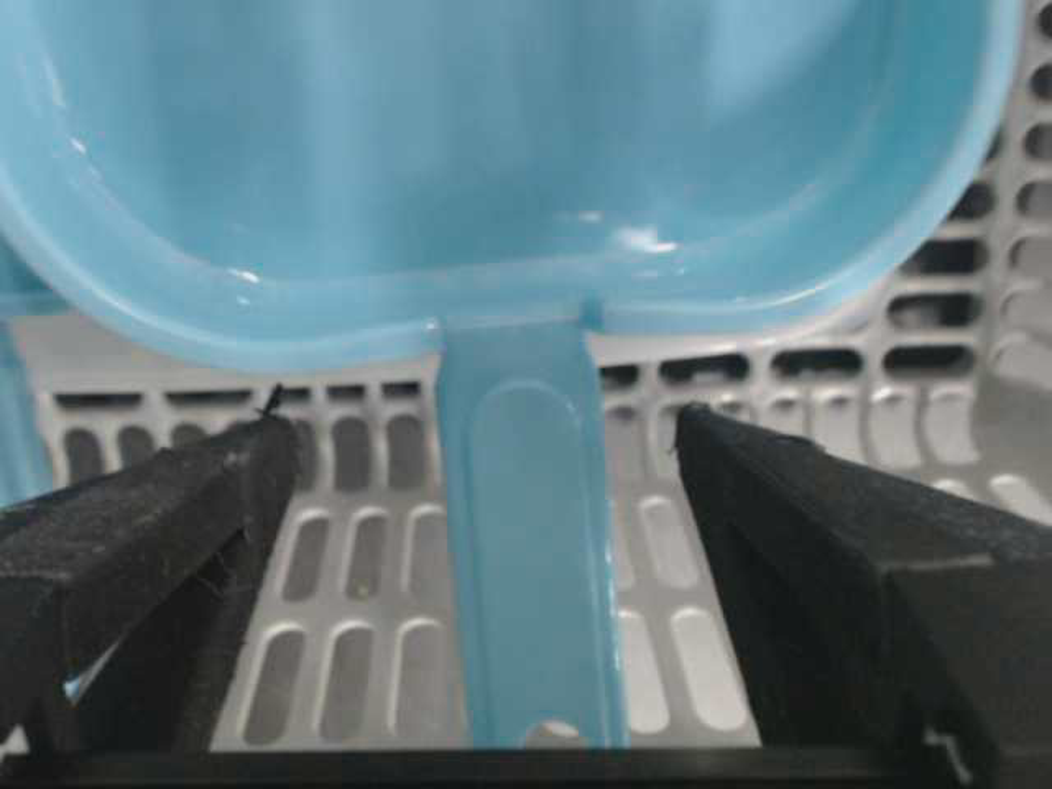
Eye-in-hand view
the dustpan handle depth from viewpoint:
16 centimetres
the dustpan handle max extent:
7 centimetres
